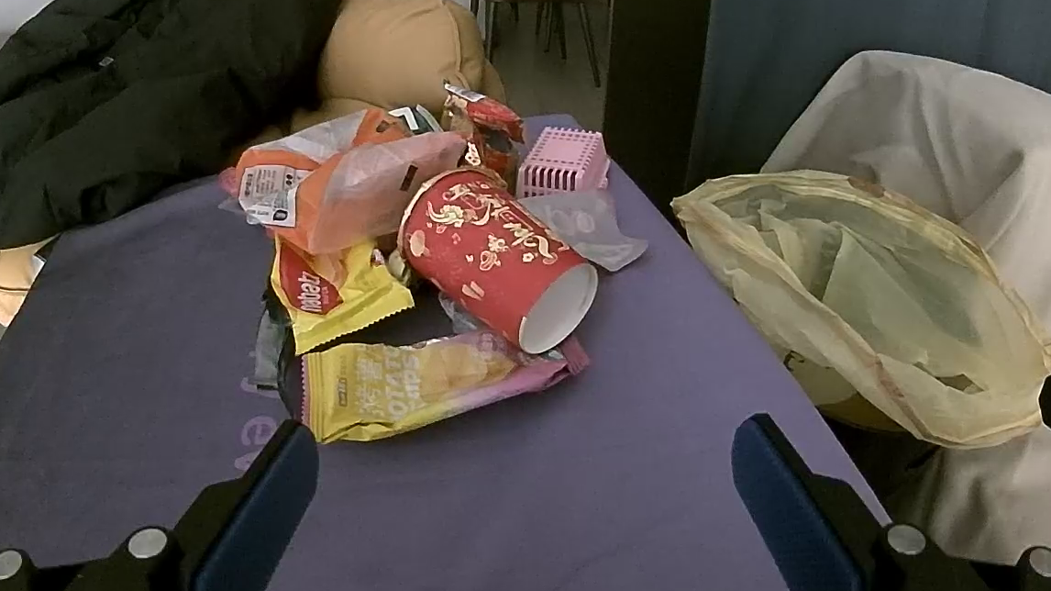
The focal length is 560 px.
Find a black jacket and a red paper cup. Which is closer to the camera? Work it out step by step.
Black jacket: at (127, 92), depth ≈ 46.8 cm
Red paper cup: at (464, 233), depth ≈ 25.8 cm
Comparison: 25.8 < 46.8
Answer: red paper cup
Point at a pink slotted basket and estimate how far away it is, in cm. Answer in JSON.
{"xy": [566, 158], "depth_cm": 40.2}
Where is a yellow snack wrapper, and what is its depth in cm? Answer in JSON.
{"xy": [347, 291], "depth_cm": 29.1}
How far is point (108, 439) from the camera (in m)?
0.241
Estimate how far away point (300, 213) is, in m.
0.279
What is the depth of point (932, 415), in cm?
23.2
